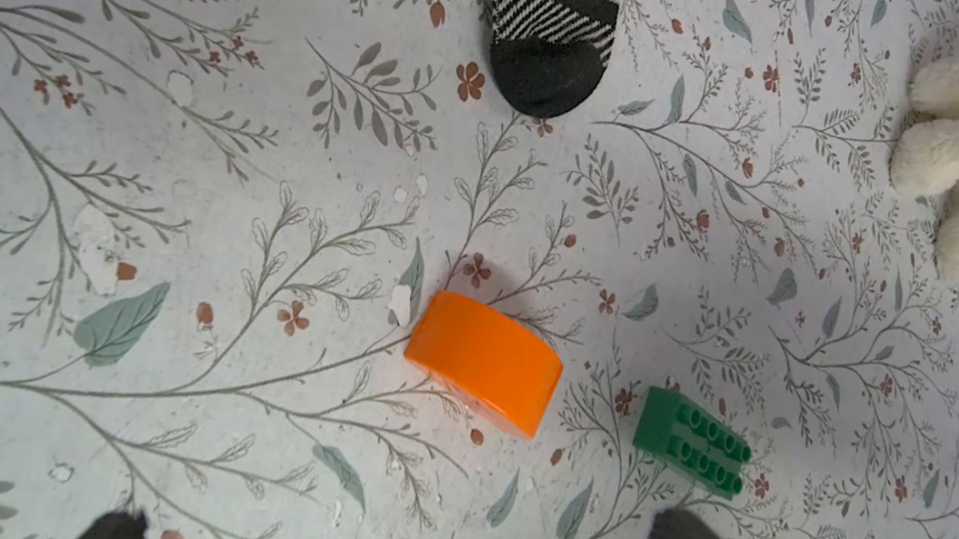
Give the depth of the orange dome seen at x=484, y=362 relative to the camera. approximately 9 in
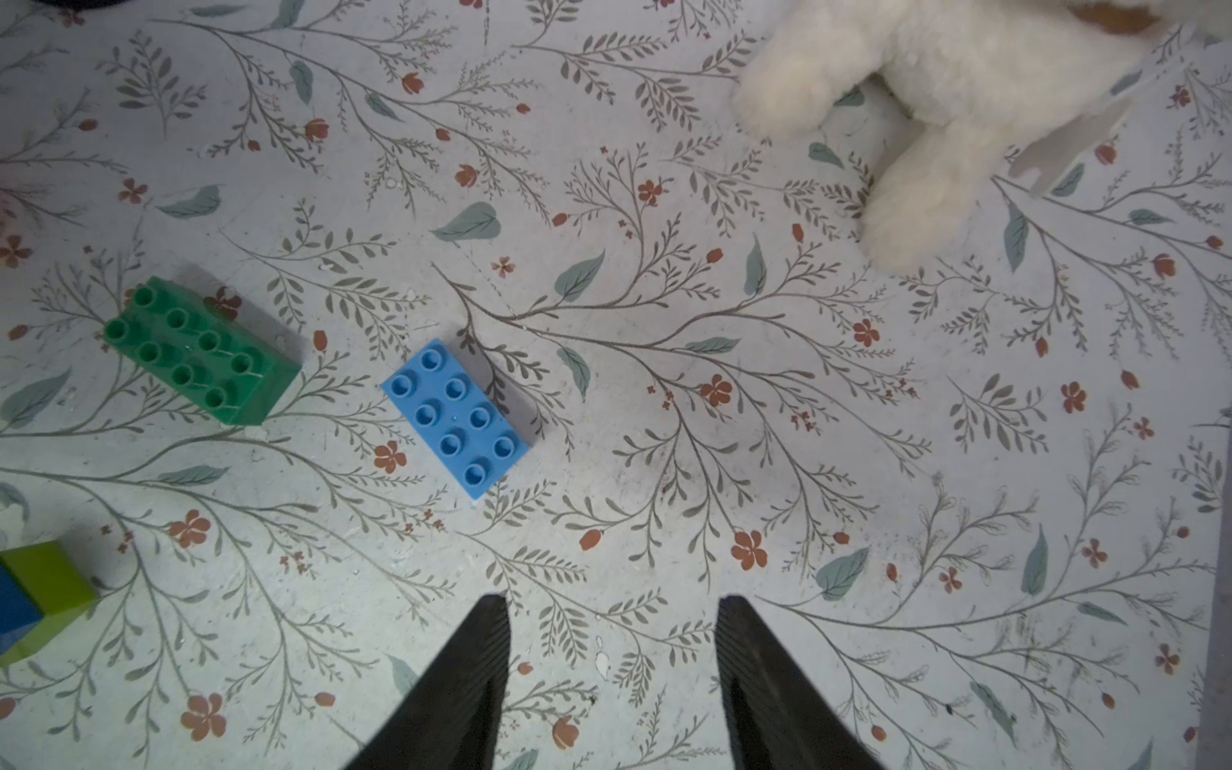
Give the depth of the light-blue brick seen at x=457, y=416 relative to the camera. approximately 8 in
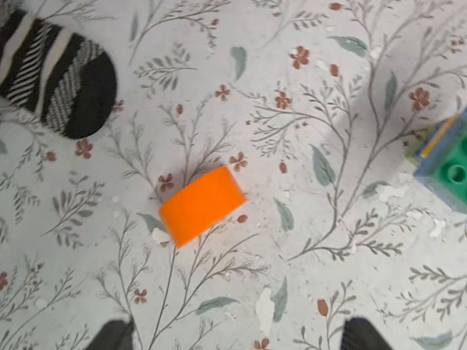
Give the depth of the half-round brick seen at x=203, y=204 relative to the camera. approximately 11 in
